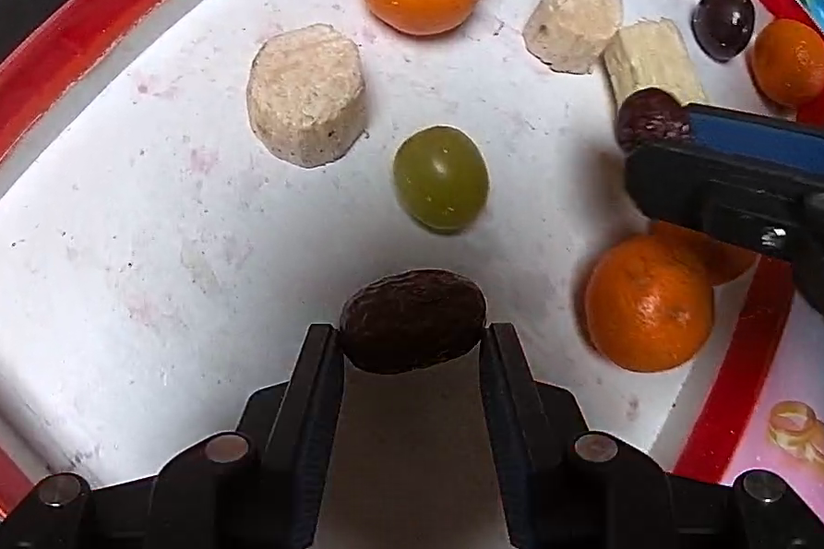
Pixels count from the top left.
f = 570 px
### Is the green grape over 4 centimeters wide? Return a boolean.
False

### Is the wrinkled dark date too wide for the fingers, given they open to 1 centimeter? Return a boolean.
True

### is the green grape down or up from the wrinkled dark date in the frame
Up.

